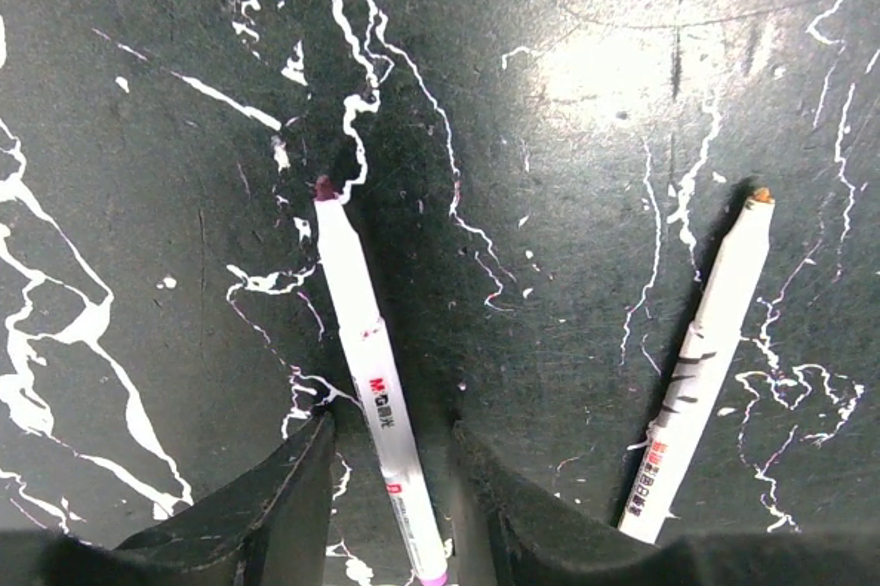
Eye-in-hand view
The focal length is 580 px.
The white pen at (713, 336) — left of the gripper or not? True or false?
false
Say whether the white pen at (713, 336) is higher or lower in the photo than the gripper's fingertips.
higher
